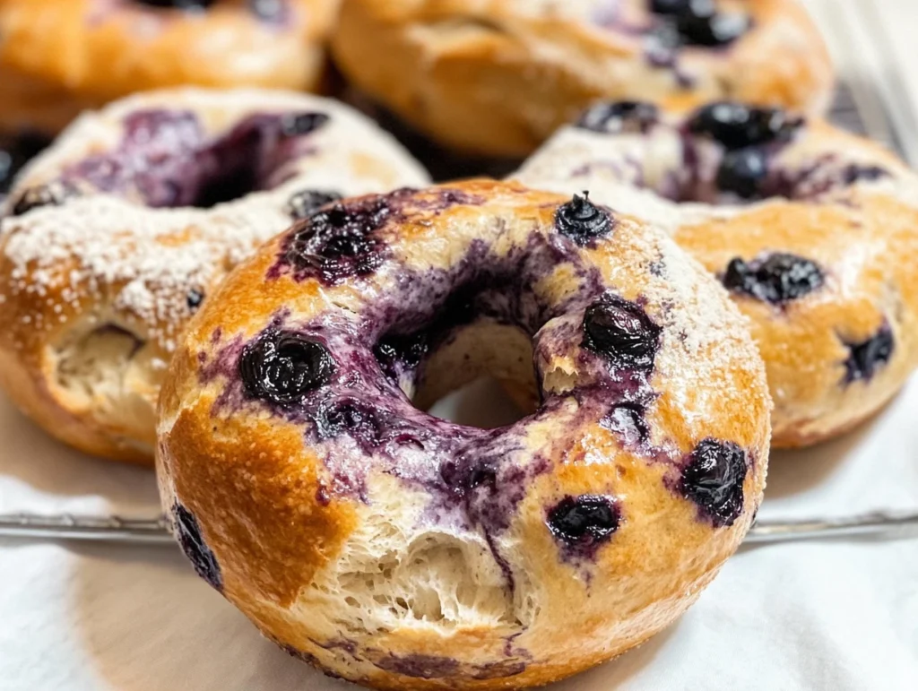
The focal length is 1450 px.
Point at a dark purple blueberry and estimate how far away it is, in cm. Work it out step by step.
Position in the image: (340, 241)
Edge pixels: (293, 265), (391, 213)
Span in pixels = sqrt((391 - 293)^2 + (265 - 213)^2) = 111 px
Actual span: about 1.7 cm
Depth = focal length * actual span / span in pixels = 1450 * 1.7 / 111 = 22.2 cm
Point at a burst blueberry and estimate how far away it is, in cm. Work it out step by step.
Position in the image: (741, 124)
Edge pixels: (688, 122), (799, 126)
Span in pixels = sqrt((799 - 688)^2 + (126 - 122)^2) = 111 px
Actual span: about 2.2 cm
Depth = focal length * actual span / span in pixels = 1450 * 2.2 / 111 = 28.7 cm
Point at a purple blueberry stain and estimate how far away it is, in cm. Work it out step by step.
Position in the image: (774, 277)
Edge pixels: (723, 277), (825, 277)
Span in pixels = 825 - 723 = 102 px
Actual span: about 1.7 cm
Depth = focal length * actual span / span in pixels = 1450 * 1.7 / 102 = 24.2 cm
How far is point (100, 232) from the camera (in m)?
0.26
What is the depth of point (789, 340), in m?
0.24
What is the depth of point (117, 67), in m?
0.33
